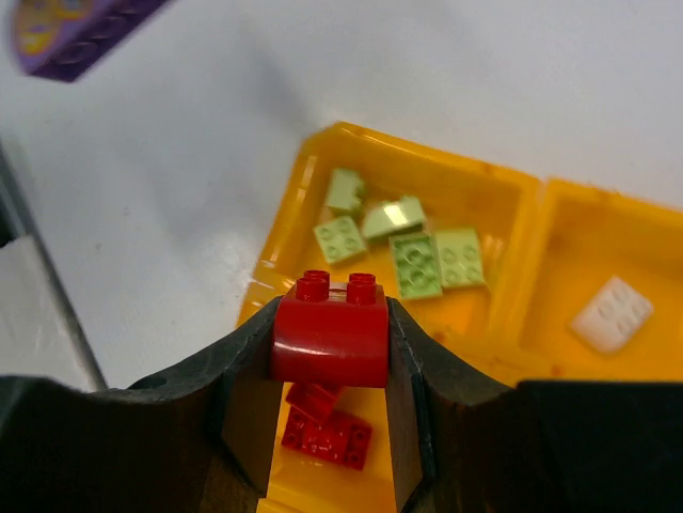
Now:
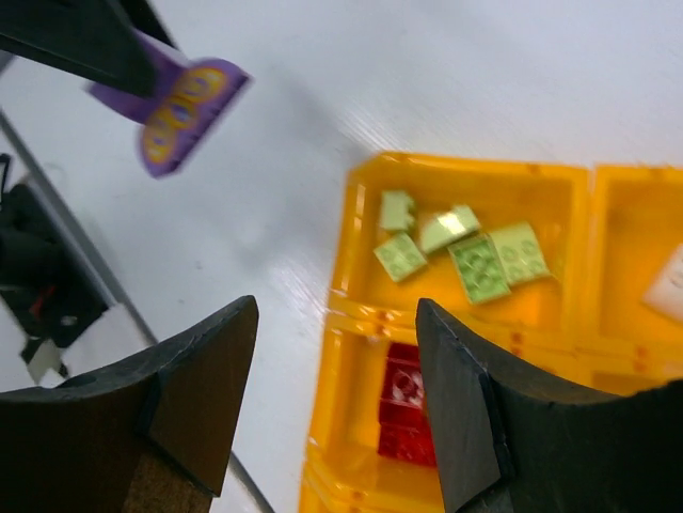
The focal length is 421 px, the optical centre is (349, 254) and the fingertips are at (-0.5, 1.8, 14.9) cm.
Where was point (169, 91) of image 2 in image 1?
out of view
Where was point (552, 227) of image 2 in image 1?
[495, 240]
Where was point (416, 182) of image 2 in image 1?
[370, 164]
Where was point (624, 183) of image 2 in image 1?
[572, 201]
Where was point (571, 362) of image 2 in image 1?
[487, 371]
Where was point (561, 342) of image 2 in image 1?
[482, 350]
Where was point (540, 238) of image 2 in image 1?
[482, 246]
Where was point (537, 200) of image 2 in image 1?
[486, 207]
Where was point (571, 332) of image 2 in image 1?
[493, 343]
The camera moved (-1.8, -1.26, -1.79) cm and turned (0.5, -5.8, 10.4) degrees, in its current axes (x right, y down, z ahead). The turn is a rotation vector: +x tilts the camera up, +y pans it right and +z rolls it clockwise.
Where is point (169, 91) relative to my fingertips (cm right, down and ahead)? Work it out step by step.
In image 1: out of view, so can't triangulate
Estimated depth ≈ 18.1 cm
Right of the camera ≈ -7.9 cm
Down from the camera ≈ -7.1 cm
Offset = (right, down, depth) - fingertips = (-7.9, -7.1, 18.1) - (-0.5, 1.8, 14.9) = (-7.4, -8.9, 3.2) cm
Between the fingers? no
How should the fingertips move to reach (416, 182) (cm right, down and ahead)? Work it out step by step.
In image 1: (370, 164)
Lens distortion: small
Without the rotation = (370, 164) rotated by (-0.5, 5.8, -10.4) degrees = (396, 161)
Disparity in y = 161 - 182 = -21 px
Pixels from centre = 161 - 254 = -93 px
Depth = (focal length × move down - pixels from centre × move ahead) / disparity = (421 × (-1.26) - (-93) × (-1.79)) / (-21) = (-530.46 - 166.47) / (-21) = -696.93 / (-21) = 33.2 cm
Right of the camera = (x - centre x) × depth / focal length = (416 - 349) × 33.2 / 421 = 5.3 cm
Down from the camera = (y - centre y) × depth / focal length = (182 - 254) × 33.2 / 421 = -5.7 cm
Offset = (right, down, depth) - fingertips = (5.3, -5.7, 33.2) - (-0.5, 1.8, 14.9) = (5.8, -7.5, 18.3) cm
Between the fingers? no
